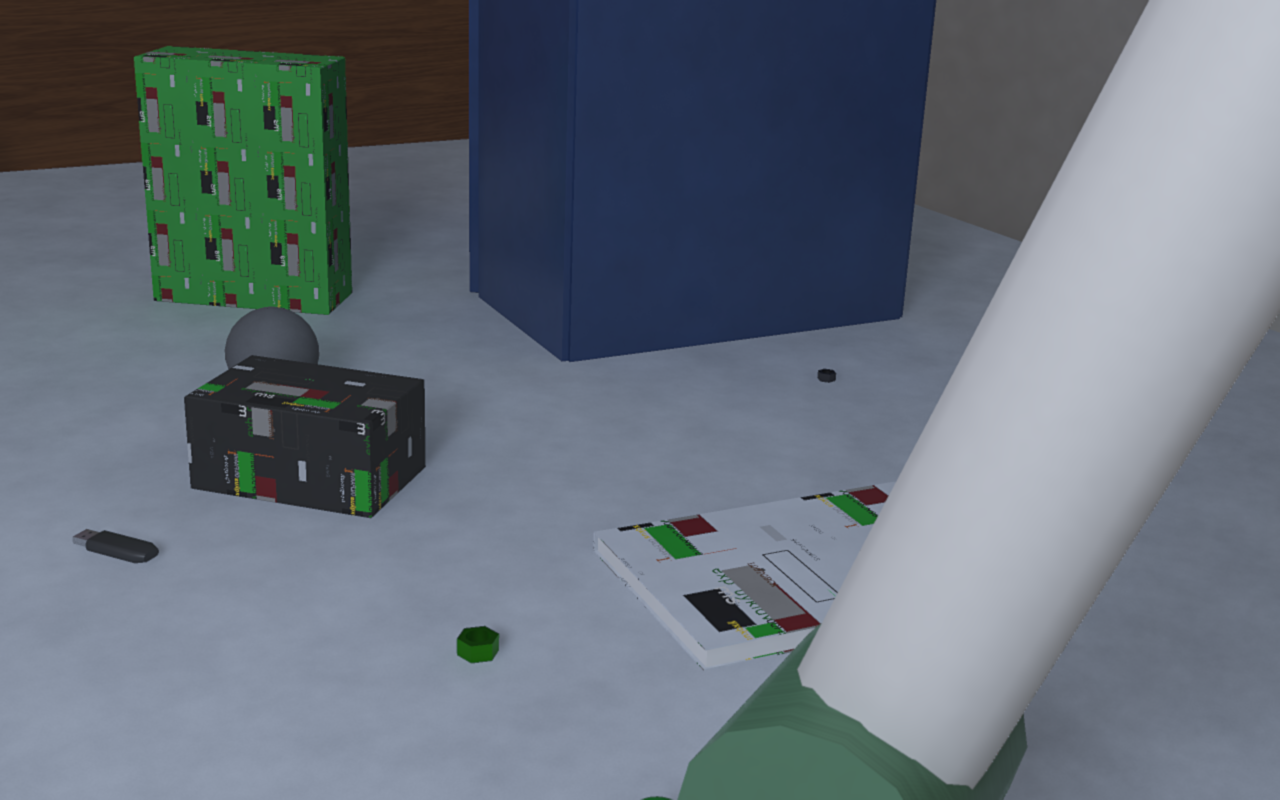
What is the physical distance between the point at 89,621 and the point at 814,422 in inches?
20.71

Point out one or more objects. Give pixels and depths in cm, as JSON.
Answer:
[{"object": "nut", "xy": [477, 644], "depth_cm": 76.7}]

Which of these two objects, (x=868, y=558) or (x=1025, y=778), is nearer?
(x=868, y=558)

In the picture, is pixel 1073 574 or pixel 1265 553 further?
pixel 1265 553

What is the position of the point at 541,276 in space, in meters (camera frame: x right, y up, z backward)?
(-0.079, 0.099, -1.212)

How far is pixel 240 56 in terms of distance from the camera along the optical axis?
49.08 inches

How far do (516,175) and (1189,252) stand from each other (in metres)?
0.92

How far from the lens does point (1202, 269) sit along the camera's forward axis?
1.150 ft

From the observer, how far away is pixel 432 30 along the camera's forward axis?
4780 millimetres

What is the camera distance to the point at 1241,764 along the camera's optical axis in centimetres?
71.2

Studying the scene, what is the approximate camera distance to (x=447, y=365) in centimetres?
117.9

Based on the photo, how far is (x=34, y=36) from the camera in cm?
390.8

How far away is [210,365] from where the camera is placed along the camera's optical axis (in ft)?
3.80

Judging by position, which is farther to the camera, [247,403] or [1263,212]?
[247,403]

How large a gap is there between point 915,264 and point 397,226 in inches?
20.97

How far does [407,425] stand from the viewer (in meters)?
0.95

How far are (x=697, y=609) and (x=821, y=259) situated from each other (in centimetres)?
53.9

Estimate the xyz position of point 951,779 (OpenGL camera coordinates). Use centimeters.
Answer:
(9.0, -11.0, -43.6)
